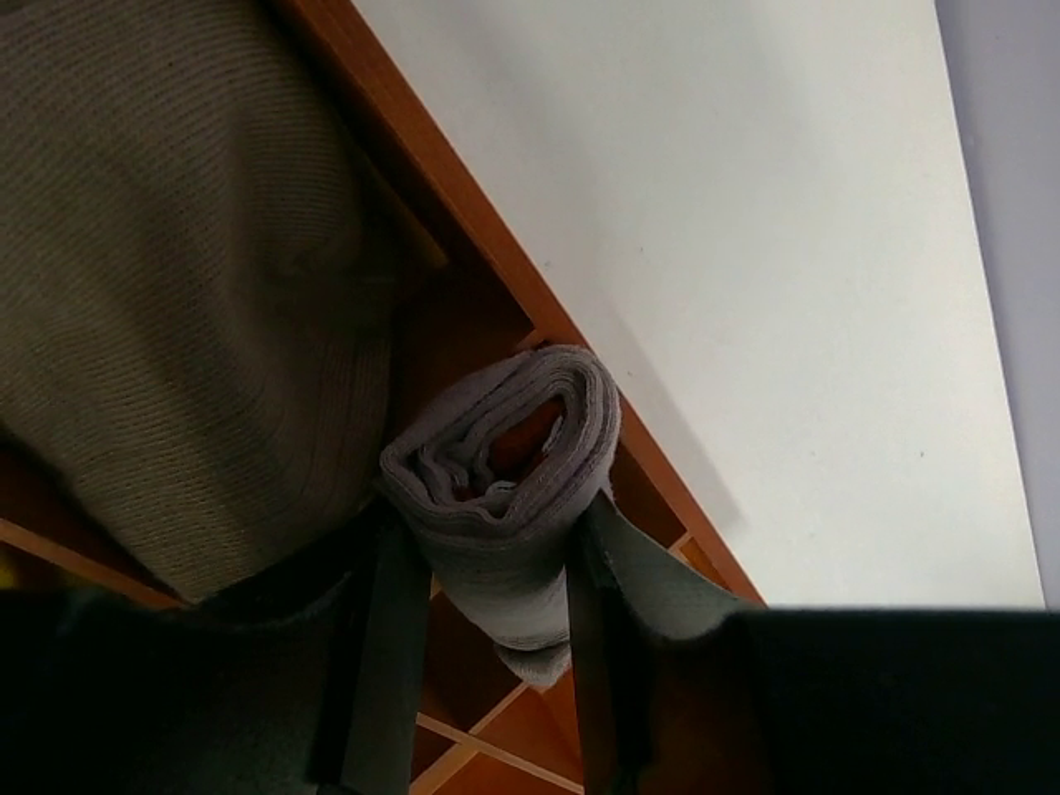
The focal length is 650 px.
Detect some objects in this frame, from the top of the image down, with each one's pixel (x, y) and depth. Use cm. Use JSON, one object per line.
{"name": "brown ribbed cloth", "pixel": [196, 284], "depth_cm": 8.3}
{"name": "wooden drawer", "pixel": [481, 729], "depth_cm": 17.4}

